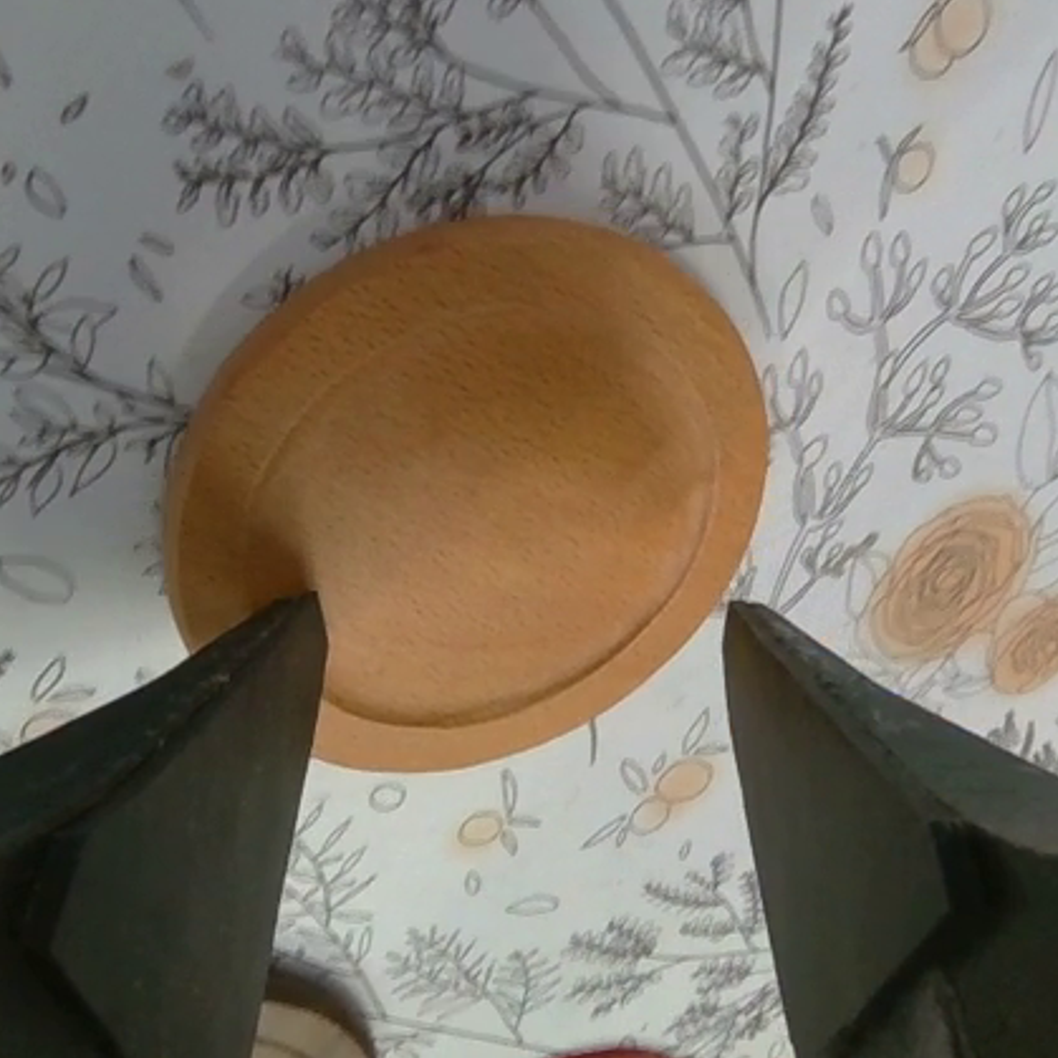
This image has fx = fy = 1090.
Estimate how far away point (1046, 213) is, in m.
0.174
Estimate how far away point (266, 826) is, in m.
0.118
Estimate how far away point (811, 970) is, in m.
0.102
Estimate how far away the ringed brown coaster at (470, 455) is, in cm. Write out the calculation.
Physical size: about 7.0 cm
Opposite edges: (329, 641), (672, 263)
Size in the image = sqrt((672 - 329)^2 + (641 - 263)^2) = 510 px
Depth = focal length * physical size / size in the image = 1090 * 7.0 / 510 = 15.0 cm
